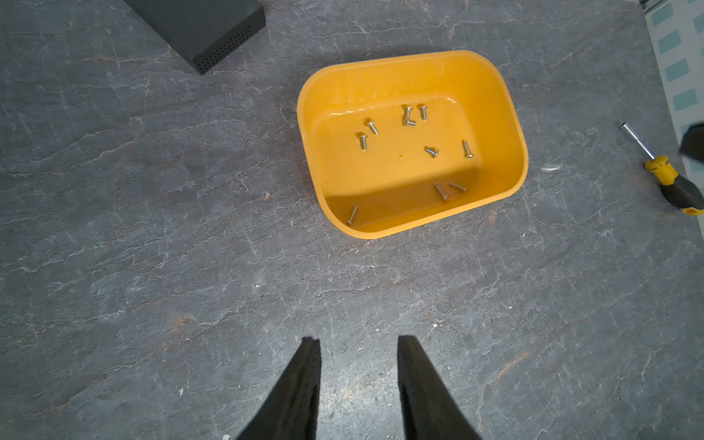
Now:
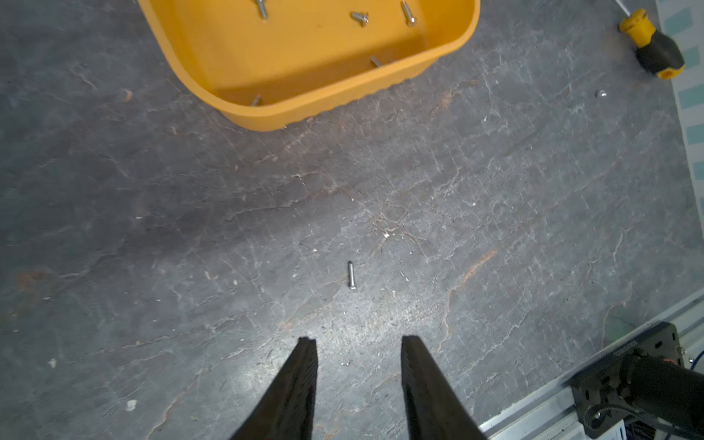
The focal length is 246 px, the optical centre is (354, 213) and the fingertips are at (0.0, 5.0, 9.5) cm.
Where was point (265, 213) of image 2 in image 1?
[344, 294]
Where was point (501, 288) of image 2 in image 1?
[531, 389]
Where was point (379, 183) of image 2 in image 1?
[433, 279]
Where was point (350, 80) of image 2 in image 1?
[426, 219]
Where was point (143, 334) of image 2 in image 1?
[244, 380]
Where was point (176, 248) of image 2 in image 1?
[278, 313]
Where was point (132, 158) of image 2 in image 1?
[261, 241]
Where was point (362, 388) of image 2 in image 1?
out of view
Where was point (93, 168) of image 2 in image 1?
[235, 246]
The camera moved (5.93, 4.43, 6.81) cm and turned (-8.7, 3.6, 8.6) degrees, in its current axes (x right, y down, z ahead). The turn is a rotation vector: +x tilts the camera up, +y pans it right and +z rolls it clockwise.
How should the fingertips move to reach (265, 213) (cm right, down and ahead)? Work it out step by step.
Same point in image 1: (344, 294)
Lens distortion: small
With the camera's turn undone = (344, 294) rotated by (8.7, -3.6, -8.6) degrees = (338, 256)
Disparity in x = 338 - 265 = 73 px
Pixels from centre = 338 - 354 = -16 px
Depth = (focal length * move right - pixels from centre * move ahead) / disparity = (246 * 5.93 - (-16) * 6.81) / 73 = (1458.78 - (-108.96)) / 73 = 1567.74 / 73 = 21.5 cm
Right of the camera = (x - centre x) * depth / focal length = (265 - 354) * 21.5 / 246 = -7.8 cm
Down from the camera = (y - centre y) * depth / focal length = (213 - 213) * 21.5 / 246 = 0.0 cm
From the fingertips = (right, down, depth) - fingertips = (-7.8, 0.0, 21.5) - (0.0, 5.0, 9.5) = (-7.8, -5.0, 12.0) cm
Would the fingertips close on that exact spot? no
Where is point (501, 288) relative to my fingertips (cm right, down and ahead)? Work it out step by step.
Same point in image 1: (531, 389)
Lens distortion: small, but non-square pixels can throw off triangulation
Estimated depth: about 28.1 cm
Right of the camera: about 16.8 cm
Down from the camera: about 7.9 cm
From the fingertips = (right, down, depth) - fingertips = (16.8, 7.9, 28.1) - (0.0, 5.0, 9.5) = (16.8, 2.9, 18.6) cm
Would the fingertips close on that exact spot? no
